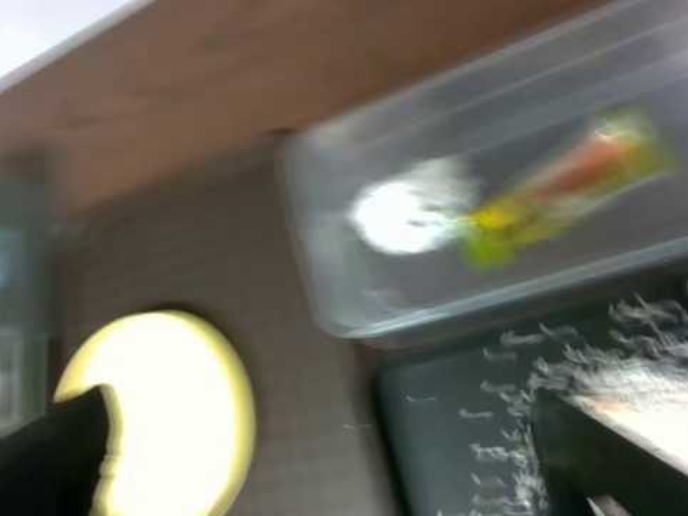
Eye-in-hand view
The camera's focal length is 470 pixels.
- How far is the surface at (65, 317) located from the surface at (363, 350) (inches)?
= 12.2
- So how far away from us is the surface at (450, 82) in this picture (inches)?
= 11.1
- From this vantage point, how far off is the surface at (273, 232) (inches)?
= 15.7
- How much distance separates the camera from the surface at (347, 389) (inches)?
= 13.7
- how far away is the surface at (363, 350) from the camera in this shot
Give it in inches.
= 13.8
